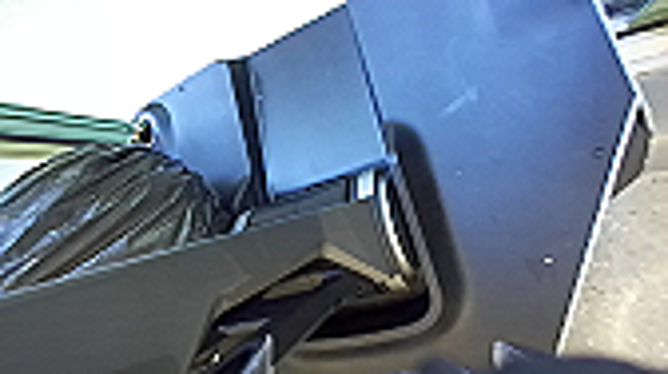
Could you work out the distance between the point at (x=180, y=101) and the point at (x=157, y=340) (centimeters)? Round it. Just the number. 51
Work out how much farther the point at (x=284, y=73) lies from the camera than the point at (x=324, y=284) does. Measure in centimeters. Round it. Just the number. 27
Please report the distance between the lens and the point at (x=165, y=137). Measure in centimeters. Round it. Just the number. 56
What's the camera depth reading for the point at (x=180, y=101) (centimeters)? Round it. Just the number. 56
